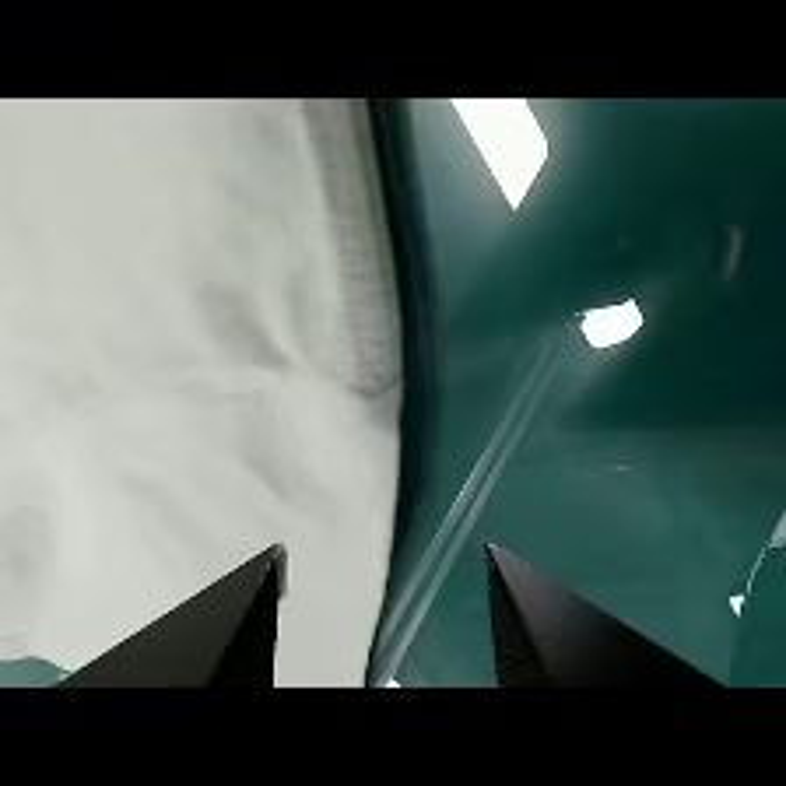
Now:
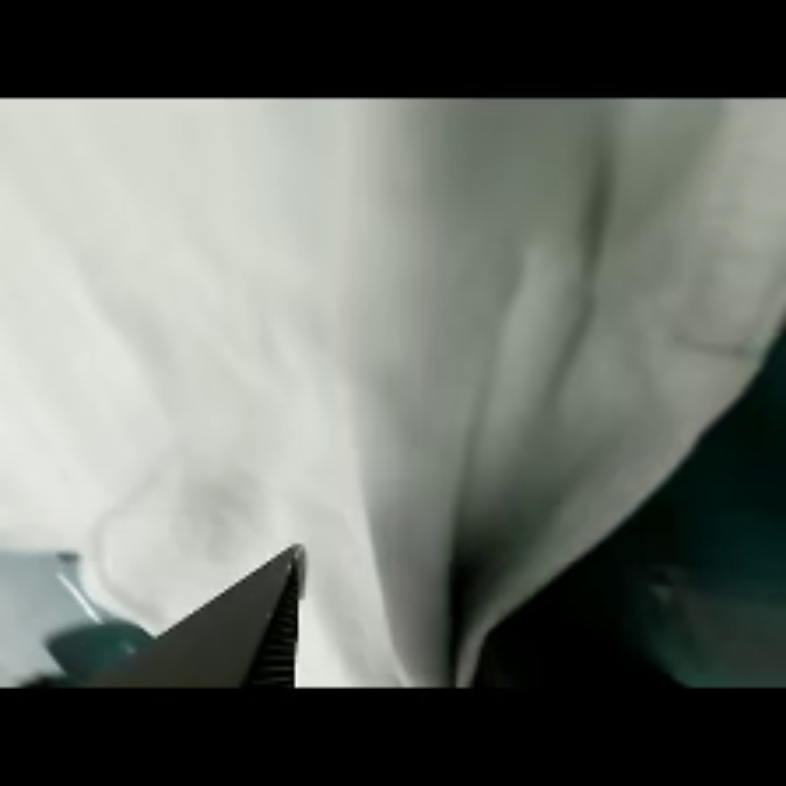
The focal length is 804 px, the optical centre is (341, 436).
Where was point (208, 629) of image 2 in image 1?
on the gripper
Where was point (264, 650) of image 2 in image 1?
on the gripper
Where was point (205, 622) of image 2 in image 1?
on the gripper
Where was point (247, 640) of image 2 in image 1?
on the gripper
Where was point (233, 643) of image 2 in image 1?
on the gripper
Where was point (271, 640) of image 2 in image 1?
on the gripper
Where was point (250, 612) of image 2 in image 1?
on the gripper
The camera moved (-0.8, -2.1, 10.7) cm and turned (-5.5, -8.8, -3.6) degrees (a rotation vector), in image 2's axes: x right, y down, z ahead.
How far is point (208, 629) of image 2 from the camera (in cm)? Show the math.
In image 1: it moves with the camera, so can't triangulate
Depth ≈ 12.6 cm
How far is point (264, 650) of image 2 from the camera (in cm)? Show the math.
In image 1: it moves with the camera, so can't triangulate
Depth ≈ 13.4 cm
